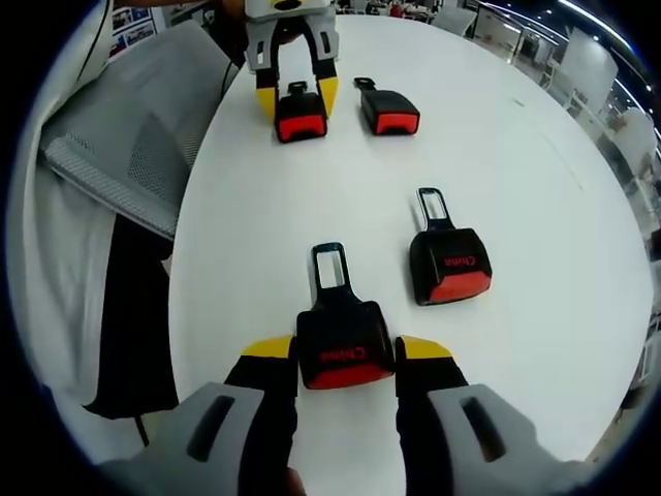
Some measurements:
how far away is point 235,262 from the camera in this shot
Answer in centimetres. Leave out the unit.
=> 15.1
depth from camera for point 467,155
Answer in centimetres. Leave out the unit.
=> 20.0
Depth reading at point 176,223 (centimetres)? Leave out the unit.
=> 17.5
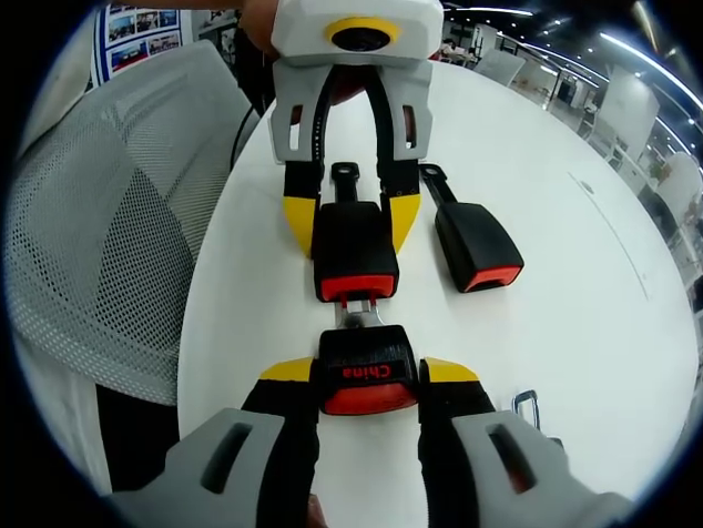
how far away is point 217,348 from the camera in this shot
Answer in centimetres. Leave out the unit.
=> 12.9
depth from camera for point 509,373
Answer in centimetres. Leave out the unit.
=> 11.9
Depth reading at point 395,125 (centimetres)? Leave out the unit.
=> 11.6
